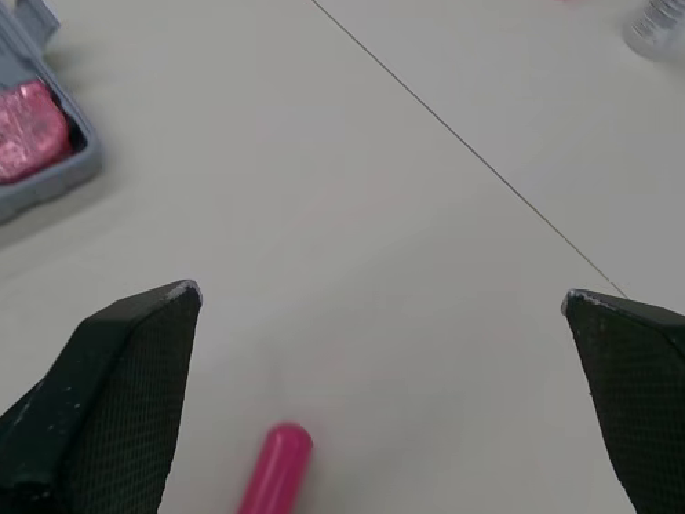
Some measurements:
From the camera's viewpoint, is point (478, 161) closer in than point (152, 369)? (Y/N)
N
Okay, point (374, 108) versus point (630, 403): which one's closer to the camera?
point (630, 403)
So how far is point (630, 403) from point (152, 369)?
about 2.8 inches
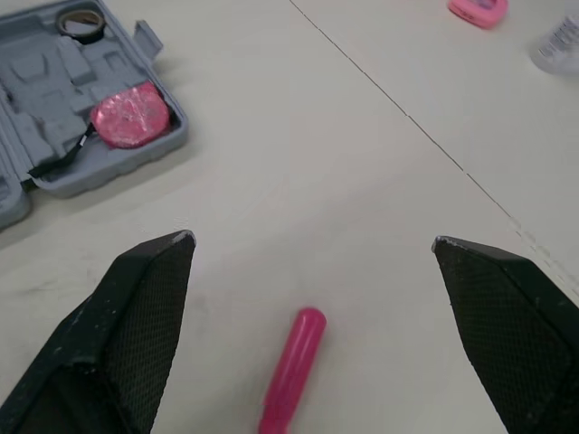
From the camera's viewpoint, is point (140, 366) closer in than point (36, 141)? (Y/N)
Y
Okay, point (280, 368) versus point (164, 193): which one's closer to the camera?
point (280, 368)
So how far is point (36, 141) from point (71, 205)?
about 2.2 inches
